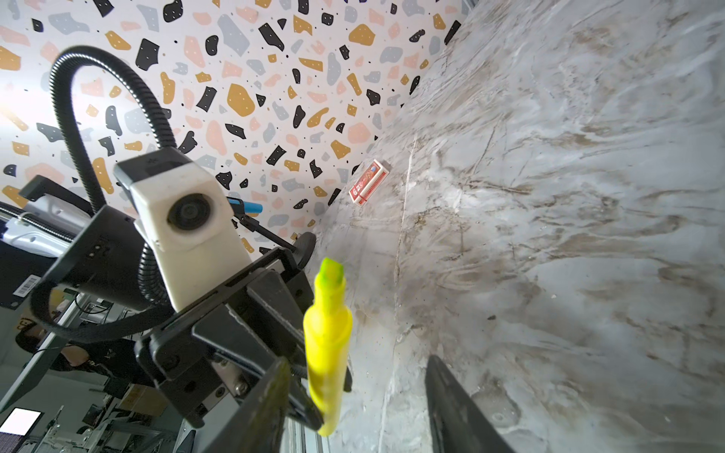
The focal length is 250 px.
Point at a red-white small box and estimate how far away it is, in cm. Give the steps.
Position in the image: (374, 175)
Edges: (353, 201), (382, 164)
Size in pixels = sqrt((382 - 353)**2 + (201 - 164)**2) = 47 px
Real size ~ 9.0 cm
Distance from the camera = focal length * real size / size in pixels = 250 * 9.0 / 47 = 47.9 cm
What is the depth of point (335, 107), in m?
0.65
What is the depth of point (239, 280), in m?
0.18
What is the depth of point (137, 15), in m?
0.51
